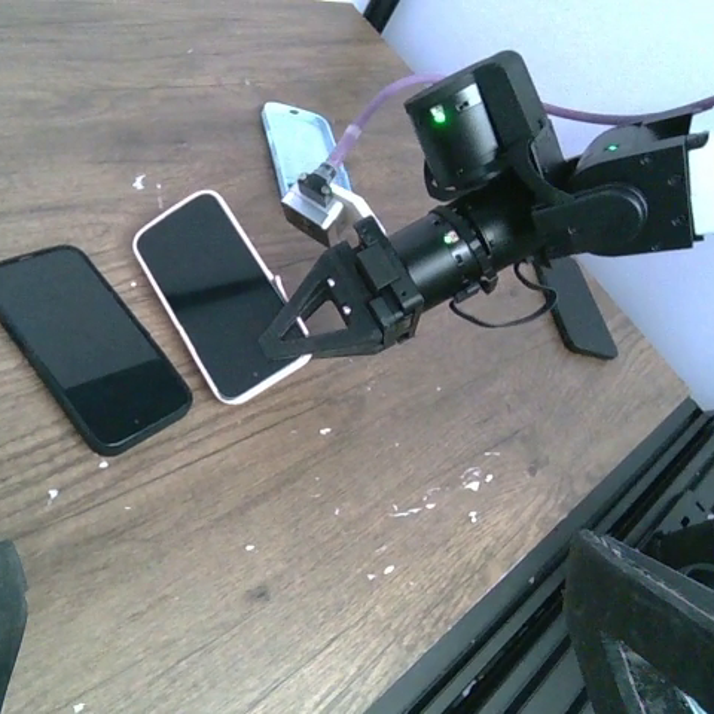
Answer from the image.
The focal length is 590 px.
**Question:** Please work out how wide the phone located at (110,378) is. I need it in cm. Return JSON.
**Answer:** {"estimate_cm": 7.4}

**Question:** The phone located at (110,378) is how far from the camera (cm)? Return JSON.
**Answer:** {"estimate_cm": 36.9}

**Question:** Please estimate how far the light blue case located at (299,134) lies from the phone located at (110,378). I need it in cm. Return JSON.
**Answer:** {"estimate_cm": 36.6}

